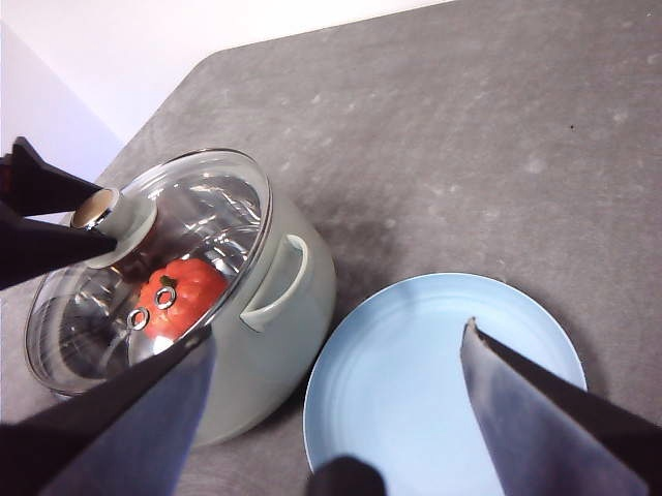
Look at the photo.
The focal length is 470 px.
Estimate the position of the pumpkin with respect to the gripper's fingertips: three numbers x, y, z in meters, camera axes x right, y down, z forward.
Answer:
(-0.129, 0.010, 0.249)
